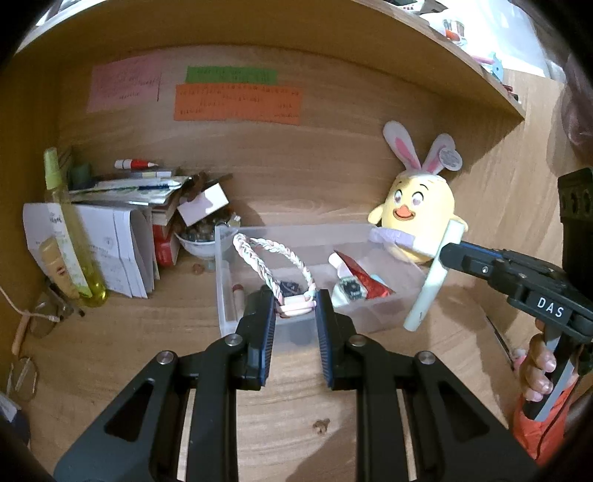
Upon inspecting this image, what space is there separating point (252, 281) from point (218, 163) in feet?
0.662

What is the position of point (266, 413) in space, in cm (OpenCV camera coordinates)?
(-2.9, 16.6, 17.0)

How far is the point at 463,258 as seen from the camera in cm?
13.2

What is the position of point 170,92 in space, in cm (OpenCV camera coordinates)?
(-19.7, -23.0, 26.0)

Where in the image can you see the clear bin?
[226,282]

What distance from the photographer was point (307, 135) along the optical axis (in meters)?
0.364

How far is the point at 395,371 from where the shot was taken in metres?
0.065

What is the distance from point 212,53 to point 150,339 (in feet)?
1.334

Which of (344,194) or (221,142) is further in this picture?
(344,194)

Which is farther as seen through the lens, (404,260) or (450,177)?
(450,177)

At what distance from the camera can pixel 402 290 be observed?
305 mm

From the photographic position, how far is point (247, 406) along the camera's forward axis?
174 millimetres

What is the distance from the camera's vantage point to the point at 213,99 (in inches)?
11.41

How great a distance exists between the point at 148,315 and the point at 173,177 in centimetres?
19.2

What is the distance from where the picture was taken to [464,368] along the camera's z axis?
214 millimetres

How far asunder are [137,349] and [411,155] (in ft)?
1.769

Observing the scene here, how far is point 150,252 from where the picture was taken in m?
0.263

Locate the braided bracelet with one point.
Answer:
[274,260]

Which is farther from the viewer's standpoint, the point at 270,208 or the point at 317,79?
the point at 270,208
